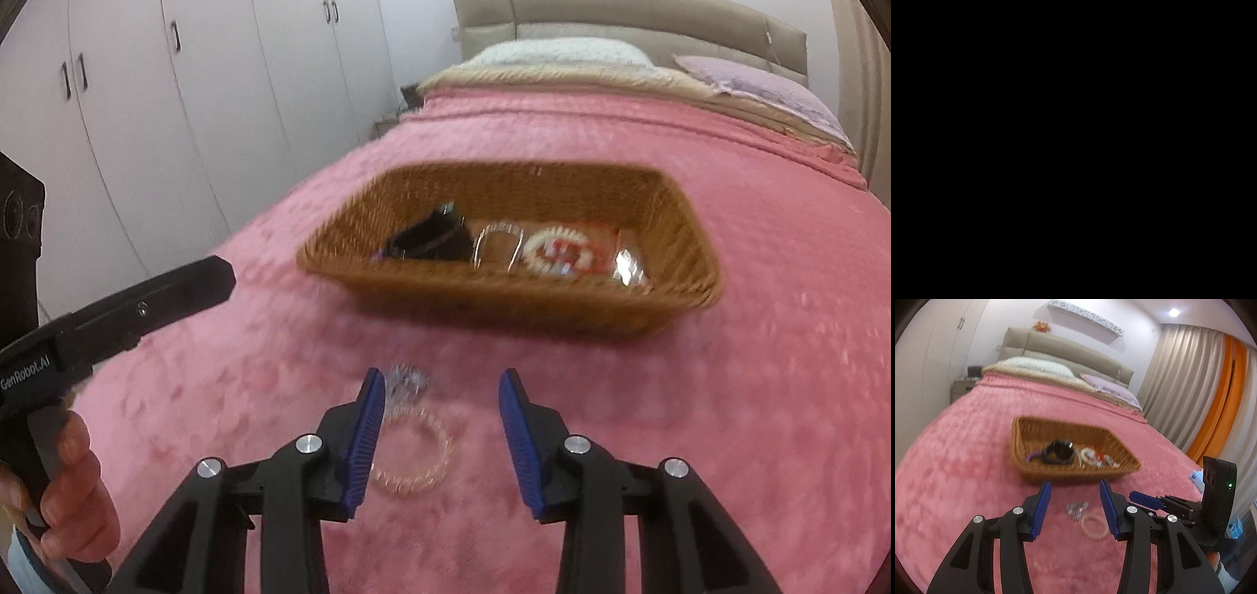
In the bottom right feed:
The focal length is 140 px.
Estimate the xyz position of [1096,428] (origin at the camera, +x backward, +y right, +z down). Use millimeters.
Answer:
(-413, 59, -64)

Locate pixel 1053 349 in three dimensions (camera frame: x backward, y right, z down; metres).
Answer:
(-1.329, -0.272, -1.177)

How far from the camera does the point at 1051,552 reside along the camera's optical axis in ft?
0.476

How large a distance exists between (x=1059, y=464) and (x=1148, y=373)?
2606 millimetres

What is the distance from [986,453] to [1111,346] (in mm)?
2206

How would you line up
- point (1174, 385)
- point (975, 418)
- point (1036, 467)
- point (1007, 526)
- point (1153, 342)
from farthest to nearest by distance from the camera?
point (1153, 342) → point (1174, 385) → point (975, 418) → point (1036, 467) → point (1007, 526)

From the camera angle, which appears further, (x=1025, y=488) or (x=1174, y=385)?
(x=1174, y=385)

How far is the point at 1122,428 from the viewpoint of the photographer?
2.625ft

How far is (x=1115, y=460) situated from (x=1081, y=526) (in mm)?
227

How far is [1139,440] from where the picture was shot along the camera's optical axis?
716 millimetres

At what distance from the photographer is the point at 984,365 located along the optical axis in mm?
1278

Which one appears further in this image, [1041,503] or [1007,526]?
[1041,503]

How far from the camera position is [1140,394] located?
2.208 m

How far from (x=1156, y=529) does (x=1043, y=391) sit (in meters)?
0.956

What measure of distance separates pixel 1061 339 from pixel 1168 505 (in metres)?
1.845

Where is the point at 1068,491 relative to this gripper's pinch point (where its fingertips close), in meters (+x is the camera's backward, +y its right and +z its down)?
(-0.123, -0.013, 0.045)

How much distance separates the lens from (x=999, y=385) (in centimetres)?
72.3

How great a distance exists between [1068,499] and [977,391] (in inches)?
27.75

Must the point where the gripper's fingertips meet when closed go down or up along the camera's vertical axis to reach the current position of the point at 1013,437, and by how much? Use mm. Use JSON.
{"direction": "up", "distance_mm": 56}

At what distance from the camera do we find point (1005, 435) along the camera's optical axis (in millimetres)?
327

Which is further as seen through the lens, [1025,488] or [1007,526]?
[1025,488]

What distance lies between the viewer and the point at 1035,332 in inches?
45.79

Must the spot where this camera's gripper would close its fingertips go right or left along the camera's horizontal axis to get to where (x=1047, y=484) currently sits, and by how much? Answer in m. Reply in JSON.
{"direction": "left", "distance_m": 0.023}

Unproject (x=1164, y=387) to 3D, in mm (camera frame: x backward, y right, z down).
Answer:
(-1733, 1408, -990)

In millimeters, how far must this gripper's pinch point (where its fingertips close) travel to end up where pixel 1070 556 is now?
112

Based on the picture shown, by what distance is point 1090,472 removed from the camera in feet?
0.760

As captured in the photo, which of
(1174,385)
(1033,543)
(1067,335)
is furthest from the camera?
(1174,385)
